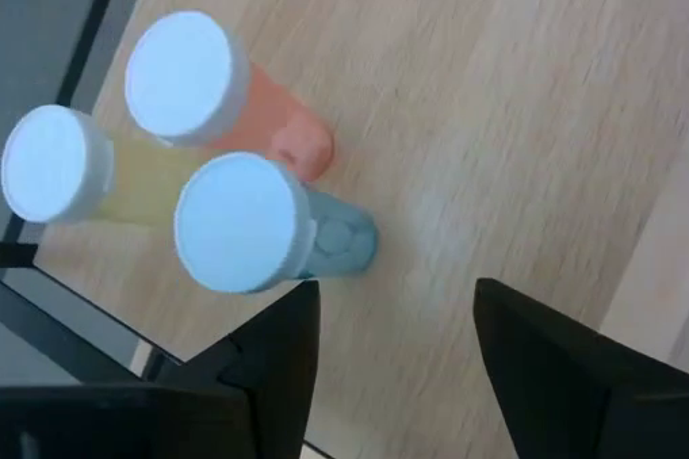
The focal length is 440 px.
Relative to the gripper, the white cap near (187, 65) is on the left.
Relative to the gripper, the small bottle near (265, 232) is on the left.
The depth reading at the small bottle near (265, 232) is seventy-six millimetres.
